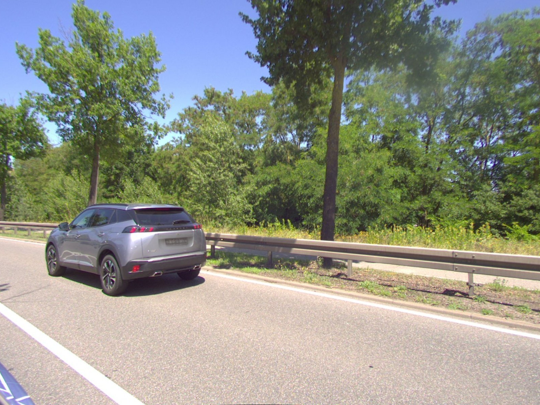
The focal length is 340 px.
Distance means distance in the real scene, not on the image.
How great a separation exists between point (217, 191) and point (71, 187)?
21.6 m

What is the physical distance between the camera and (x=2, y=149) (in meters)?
21.4

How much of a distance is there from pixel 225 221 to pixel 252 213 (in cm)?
1656

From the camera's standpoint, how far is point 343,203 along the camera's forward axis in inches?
607

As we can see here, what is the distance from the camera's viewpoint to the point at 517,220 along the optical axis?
15.0 m

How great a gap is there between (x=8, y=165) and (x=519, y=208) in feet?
96.1

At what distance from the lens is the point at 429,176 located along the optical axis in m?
17.9

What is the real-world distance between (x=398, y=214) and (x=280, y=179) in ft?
27.3

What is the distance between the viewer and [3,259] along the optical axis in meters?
9.65

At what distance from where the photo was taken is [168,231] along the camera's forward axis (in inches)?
186

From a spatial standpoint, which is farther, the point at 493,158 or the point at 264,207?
the point at 264,207

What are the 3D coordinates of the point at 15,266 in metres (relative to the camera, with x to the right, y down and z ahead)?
(-6.50, 1.59, 8.45)

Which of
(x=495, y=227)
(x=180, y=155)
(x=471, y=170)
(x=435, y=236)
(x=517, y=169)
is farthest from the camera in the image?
(x=180, y=155)

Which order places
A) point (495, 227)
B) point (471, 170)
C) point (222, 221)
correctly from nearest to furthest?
point (222, 221), point (495, 227), point (471, 170)

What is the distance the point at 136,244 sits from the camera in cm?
491

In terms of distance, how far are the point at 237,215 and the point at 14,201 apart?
28.9m

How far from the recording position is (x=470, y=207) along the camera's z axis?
50.5 ft

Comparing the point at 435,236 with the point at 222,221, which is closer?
the point at 222,221

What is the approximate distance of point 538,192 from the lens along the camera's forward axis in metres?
14.7

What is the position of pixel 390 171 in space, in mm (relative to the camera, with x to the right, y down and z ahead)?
(6099, -1525, 17174)

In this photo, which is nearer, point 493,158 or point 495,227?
point 495,227

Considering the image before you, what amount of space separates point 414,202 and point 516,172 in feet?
15.9

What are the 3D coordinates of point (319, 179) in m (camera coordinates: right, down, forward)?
(2.56, -1.15, 17.45)
